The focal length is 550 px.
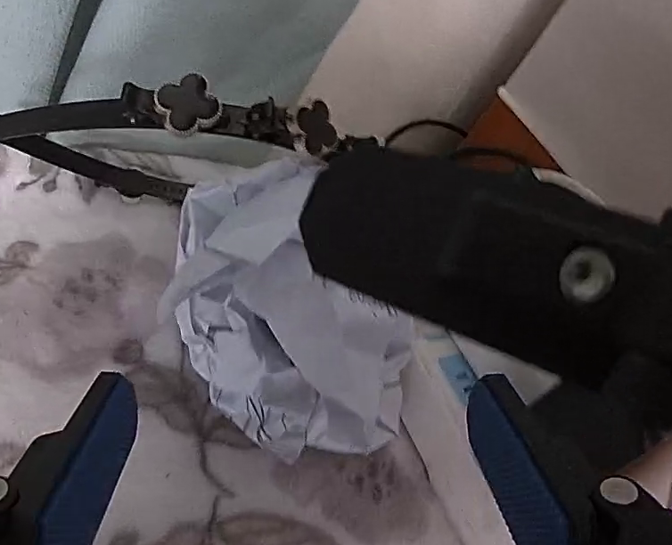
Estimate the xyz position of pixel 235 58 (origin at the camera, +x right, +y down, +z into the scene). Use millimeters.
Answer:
(-43, -93, 224)

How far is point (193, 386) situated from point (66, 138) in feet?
0.40

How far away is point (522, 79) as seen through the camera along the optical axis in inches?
10.28

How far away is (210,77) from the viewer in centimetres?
22.5

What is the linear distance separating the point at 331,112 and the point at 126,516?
23.9 cm

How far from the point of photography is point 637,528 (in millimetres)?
66

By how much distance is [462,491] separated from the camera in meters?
0.20

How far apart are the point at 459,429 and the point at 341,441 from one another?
0.05 meters

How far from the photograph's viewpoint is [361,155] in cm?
6.9

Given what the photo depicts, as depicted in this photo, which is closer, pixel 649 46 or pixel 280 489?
pixel 280 489

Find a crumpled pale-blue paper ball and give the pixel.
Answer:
(274, 329)

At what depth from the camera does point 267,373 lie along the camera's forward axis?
6.25 inches

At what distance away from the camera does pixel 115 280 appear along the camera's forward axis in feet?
0.66

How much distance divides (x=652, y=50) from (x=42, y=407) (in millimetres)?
280

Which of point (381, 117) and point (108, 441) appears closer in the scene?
point (108, 441)

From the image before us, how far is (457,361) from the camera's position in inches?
8.78

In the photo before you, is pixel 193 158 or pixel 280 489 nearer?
pixel 280 489

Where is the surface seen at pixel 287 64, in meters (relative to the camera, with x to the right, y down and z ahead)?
(-0.023, -0.101, 0.253)
